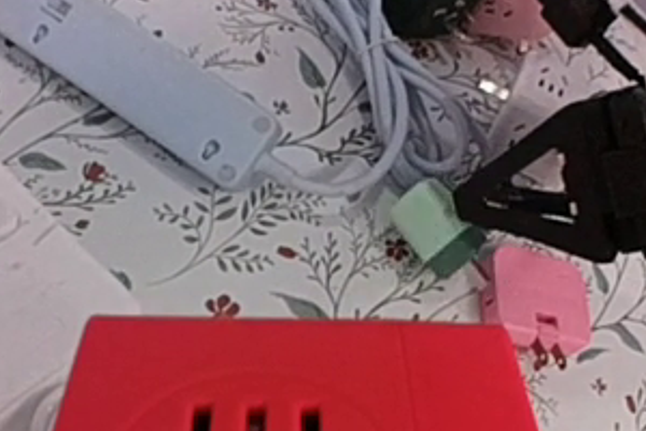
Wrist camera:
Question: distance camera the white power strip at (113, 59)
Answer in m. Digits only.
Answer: 0.332

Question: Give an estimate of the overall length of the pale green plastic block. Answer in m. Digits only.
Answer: 0.048

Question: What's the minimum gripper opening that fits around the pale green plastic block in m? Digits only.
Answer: 0.028

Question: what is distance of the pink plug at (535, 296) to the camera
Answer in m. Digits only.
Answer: 0.383

